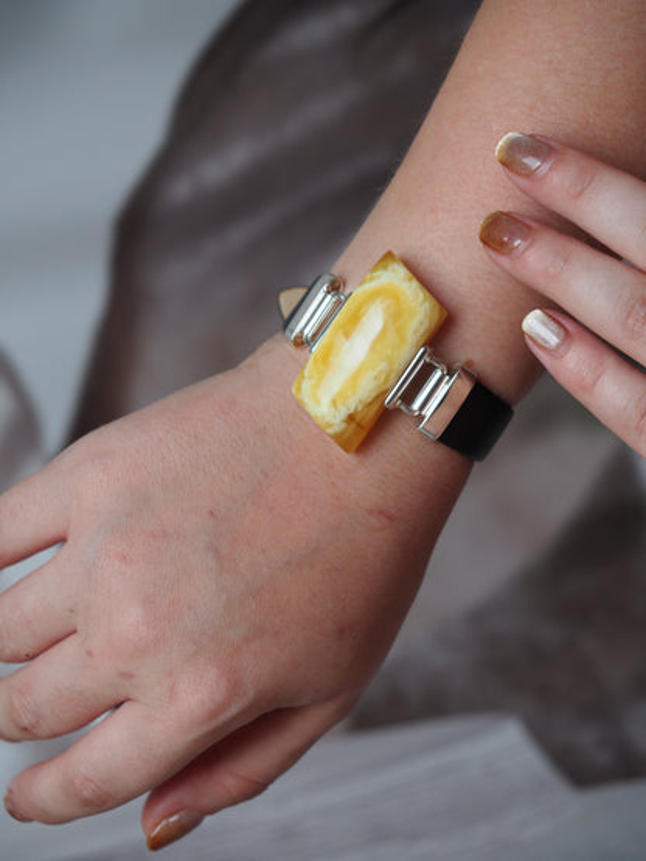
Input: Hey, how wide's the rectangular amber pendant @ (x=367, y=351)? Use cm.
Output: Approx. 1.9 cm.
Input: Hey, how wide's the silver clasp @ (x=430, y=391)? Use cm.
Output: Approx. 1.6 cm.
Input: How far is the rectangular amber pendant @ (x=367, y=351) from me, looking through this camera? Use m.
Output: Approx. 0.274 m.
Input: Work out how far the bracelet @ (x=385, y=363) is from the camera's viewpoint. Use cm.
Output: Approx. 27.4 cm.
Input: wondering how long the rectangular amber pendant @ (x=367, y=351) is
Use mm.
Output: Approx. 39 mm.
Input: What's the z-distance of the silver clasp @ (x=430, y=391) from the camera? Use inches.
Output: Approx. 11.0 in.
